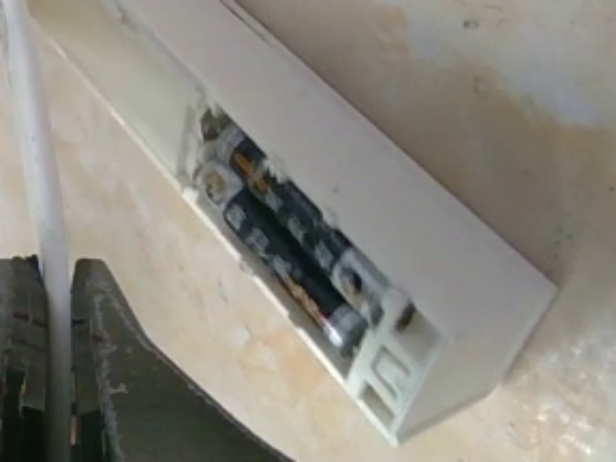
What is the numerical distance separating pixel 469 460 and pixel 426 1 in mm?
84

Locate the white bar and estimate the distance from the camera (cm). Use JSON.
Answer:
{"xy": [377, 206], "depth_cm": 14.9}

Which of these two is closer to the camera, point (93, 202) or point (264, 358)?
point (264, 358)

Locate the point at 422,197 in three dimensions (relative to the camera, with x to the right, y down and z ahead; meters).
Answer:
(0.017, -0.005, 0.152)

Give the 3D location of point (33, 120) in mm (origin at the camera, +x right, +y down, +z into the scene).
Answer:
(-47, -19, 155)

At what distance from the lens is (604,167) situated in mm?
132

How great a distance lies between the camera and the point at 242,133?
0.157 meters

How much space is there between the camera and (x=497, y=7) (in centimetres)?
13.5

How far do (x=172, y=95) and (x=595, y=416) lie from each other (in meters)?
0.084

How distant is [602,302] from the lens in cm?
14.2

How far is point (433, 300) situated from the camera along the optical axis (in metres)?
0.139

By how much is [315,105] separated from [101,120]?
4.28 inches

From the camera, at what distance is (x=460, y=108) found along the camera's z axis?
5.81 inches

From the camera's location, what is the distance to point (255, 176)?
15.5cm

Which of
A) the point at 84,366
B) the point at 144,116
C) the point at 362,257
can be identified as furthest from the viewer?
the point at 144,116

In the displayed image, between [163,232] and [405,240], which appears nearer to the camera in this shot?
[405,240]

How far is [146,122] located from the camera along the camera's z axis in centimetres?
17.3

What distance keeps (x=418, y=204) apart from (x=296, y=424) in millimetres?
92

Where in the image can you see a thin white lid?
(22, 99)
